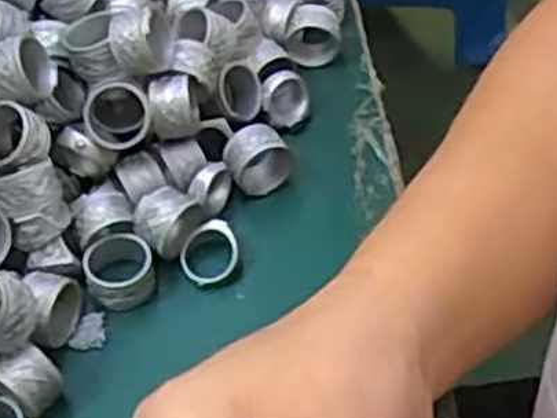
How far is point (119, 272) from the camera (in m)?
0.37
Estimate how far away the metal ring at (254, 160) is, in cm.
40.4
